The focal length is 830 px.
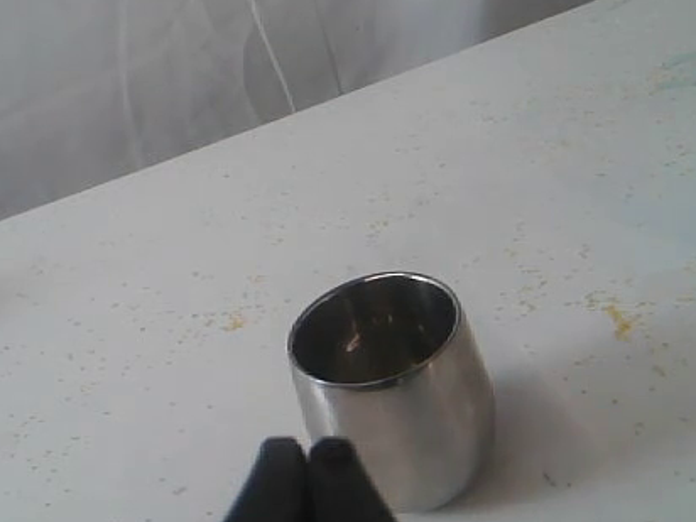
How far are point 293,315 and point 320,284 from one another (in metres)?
0.028

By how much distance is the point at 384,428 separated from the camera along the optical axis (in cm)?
29.7

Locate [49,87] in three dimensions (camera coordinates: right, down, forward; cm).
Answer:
(-27.2, -15.9, 75.0)

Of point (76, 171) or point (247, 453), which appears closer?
point (247, 453)

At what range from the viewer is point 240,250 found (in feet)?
1.796

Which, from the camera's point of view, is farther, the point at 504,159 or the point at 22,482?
the point at 504,159

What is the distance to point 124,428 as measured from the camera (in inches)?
16.51

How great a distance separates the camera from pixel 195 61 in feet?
2.528

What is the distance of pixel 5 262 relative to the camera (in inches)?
25.63

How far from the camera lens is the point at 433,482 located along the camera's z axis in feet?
1.023

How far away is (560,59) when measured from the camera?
0.667 meters

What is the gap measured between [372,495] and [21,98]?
740 mm

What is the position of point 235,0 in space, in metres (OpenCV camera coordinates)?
(-0.102, -0.235, 0.754)

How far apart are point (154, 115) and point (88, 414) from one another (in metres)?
0.414

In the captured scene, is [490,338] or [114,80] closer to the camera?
[490,338]

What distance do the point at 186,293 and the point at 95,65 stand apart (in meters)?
0.330

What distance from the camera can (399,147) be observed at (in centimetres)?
61.4

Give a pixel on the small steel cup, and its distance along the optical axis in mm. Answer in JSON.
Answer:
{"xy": [394, 387], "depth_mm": 288}
